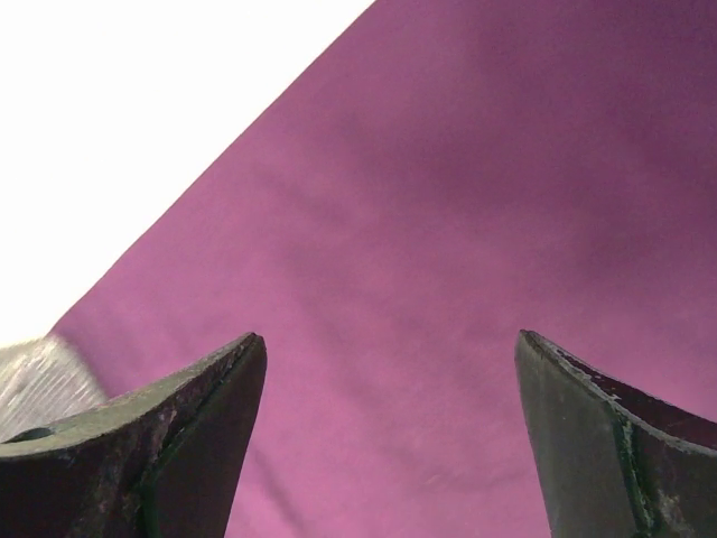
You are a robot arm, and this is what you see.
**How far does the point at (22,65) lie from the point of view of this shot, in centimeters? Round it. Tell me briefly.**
Looks like 27 centimetres.

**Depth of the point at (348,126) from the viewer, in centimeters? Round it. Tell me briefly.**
Close to 19 centimetres.

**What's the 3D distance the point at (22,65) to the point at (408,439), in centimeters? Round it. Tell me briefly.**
About 27 centimetres apart.

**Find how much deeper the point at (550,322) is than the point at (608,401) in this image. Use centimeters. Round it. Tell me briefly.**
by 8 centimetres

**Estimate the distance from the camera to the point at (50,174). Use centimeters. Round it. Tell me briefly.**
32 centimetres, roughly.

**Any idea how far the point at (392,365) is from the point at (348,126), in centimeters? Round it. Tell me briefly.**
10 centimetres or so.

